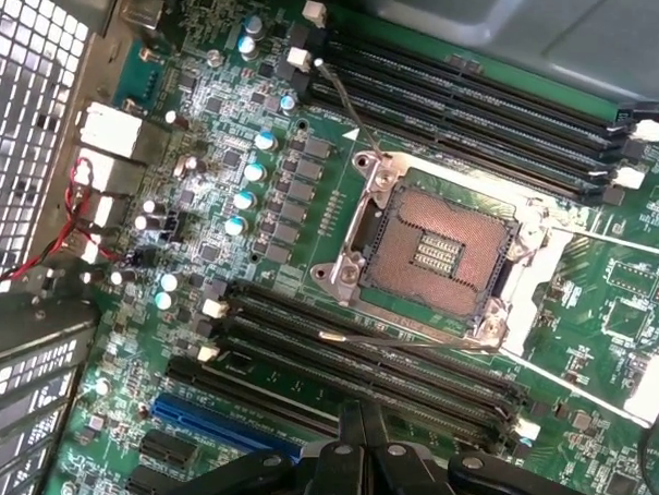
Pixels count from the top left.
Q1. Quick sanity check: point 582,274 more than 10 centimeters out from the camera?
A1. Yes.

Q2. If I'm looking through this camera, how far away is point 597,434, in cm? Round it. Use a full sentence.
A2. The camera is separated from point 597,434 by 20 centimeters.

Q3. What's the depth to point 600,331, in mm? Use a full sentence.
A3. In this image, the depth of point 600,331 is roughly 199 millimeters.

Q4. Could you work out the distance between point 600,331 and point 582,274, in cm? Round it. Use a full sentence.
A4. Measured in 3D, the distance from point 600,331 to point 582,274 is 3 centimeters.

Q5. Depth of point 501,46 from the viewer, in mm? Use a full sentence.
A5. Point 501,46 has a depth from the camera of 186 millimeters.

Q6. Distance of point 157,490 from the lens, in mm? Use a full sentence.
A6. The z-distance from the camera to point 157,490 is 205 millimeters.

